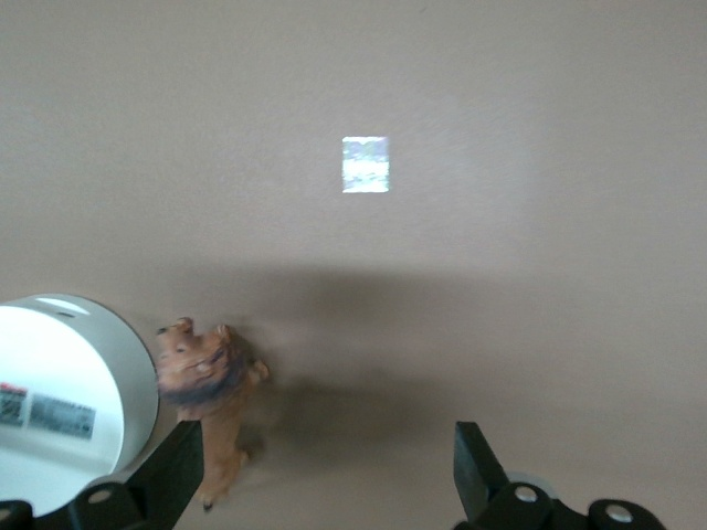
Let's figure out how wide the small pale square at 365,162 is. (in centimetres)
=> 2.5 cm
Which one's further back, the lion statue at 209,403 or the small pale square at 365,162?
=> the small pale square
